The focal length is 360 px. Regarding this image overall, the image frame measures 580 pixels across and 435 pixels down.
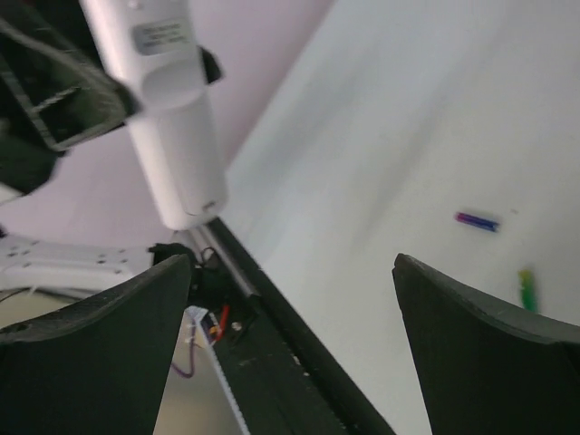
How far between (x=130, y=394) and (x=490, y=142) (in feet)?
1.386

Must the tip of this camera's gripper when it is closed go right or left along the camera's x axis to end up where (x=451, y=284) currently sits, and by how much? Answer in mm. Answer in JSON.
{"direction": "right", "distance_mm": 49}

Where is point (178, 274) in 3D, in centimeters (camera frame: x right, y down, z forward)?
(-4.4, 2.1, 13.5)

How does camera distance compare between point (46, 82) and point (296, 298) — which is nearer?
point (46, 82)

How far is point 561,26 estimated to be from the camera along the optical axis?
387 mm

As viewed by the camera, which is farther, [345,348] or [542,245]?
[345,348]

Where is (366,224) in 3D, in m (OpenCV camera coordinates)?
(0.097, 0.006, 0.474)

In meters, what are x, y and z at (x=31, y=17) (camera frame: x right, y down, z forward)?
(-0.137, -0.105, 0.183)

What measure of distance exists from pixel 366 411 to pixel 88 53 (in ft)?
1.328

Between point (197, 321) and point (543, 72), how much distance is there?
0.634 meters

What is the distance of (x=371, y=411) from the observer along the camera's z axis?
375 millimetres

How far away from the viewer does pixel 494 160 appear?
1.259 feet

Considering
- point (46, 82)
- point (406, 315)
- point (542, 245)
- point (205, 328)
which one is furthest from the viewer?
point (205, 328)

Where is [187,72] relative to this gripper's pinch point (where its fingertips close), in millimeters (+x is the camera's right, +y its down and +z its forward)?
(-51, -89, 24)

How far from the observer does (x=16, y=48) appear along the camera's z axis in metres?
0.193

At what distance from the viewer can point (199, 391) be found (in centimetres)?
57.8

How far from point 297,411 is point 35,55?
0.430 m

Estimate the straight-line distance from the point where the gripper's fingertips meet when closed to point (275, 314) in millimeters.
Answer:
405

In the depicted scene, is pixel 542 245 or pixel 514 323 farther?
pixel 542 245

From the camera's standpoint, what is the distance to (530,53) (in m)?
0.401

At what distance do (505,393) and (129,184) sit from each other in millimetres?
807

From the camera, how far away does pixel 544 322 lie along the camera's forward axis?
0.077 metres

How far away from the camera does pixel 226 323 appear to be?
0.585 meters

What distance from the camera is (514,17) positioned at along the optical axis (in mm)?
433

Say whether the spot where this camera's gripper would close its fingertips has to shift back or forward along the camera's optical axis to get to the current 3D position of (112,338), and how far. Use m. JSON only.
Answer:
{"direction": "back", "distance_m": 0.063}

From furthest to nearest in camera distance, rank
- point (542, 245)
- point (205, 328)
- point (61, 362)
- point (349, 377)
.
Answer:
point (205, 328) > point (349, 377) > point (542, 245) > point (61, 362)

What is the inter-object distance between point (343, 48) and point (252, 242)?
40.5 centimetres
